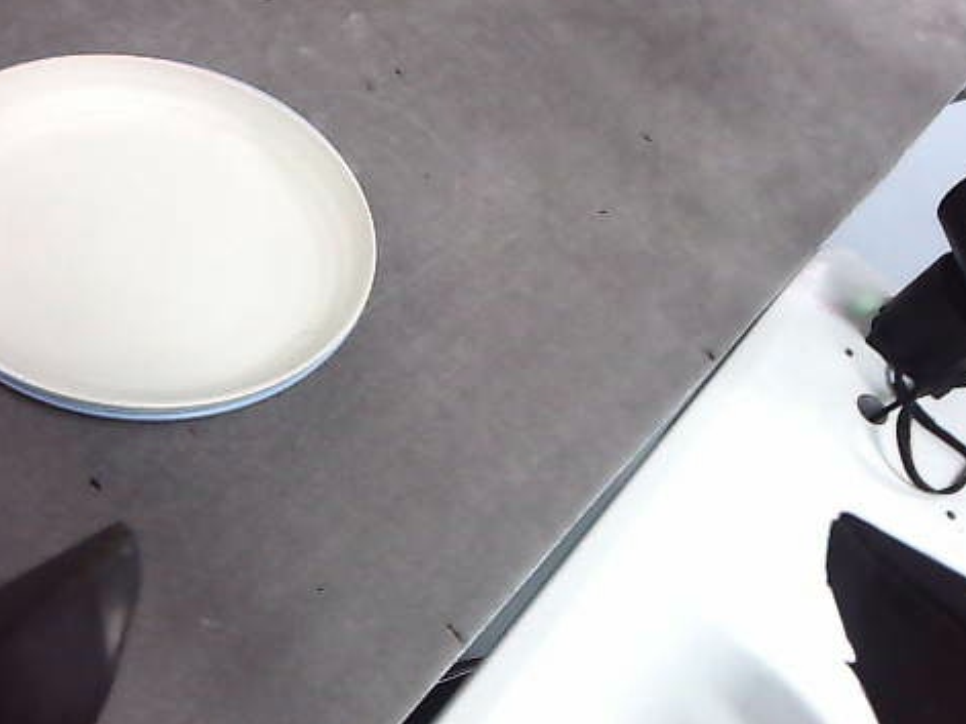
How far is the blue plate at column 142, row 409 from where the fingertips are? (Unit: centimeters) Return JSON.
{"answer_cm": 29.6}
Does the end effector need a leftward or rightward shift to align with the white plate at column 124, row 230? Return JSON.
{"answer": "left"}
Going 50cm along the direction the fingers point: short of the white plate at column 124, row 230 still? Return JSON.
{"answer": false}
